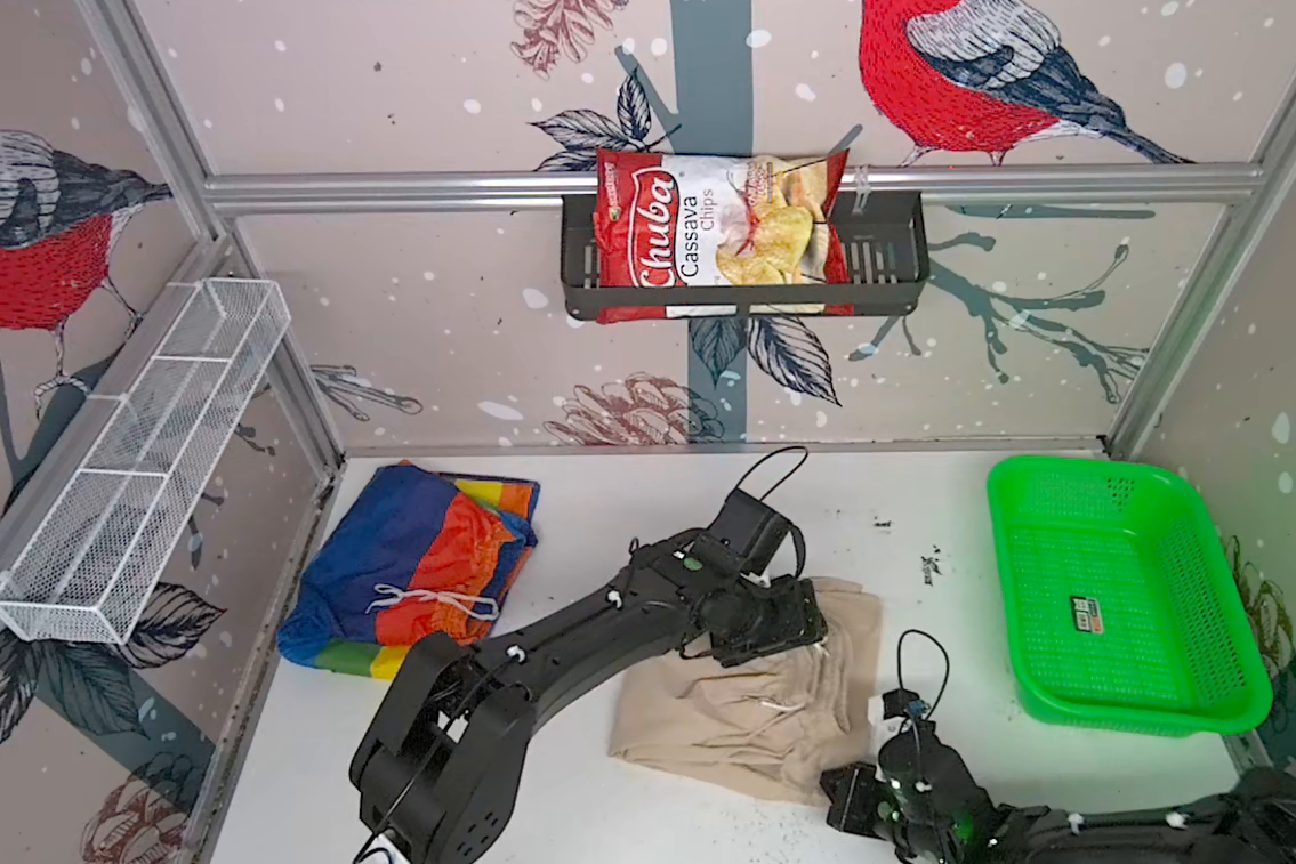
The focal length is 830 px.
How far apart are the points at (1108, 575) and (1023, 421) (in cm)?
28.9
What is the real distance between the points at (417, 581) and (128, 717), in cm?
33.6
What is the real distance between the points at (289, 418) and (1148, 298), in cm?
120.0
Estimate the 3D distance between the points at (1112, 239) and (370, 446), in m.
1.084
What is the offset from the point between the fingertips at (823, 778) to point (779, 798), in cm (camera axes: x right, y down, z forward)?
-5.1, 1.5, -2.0
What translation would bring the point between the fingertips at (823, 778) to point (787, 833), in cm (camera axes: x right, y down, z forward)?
-4.4, 4.7, -3.3
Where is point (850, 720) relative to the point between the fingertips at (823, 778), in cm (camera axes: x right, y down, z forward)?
2.6, -6.7, -1.5
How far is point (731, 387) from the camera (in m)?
1.215
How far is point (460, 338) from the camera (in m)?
1.143
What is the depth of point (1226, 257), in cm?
102.0
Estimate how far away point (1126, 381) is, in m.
1.215
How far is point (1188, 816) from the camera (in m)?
0.524
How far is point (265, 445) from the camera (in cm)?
113.8
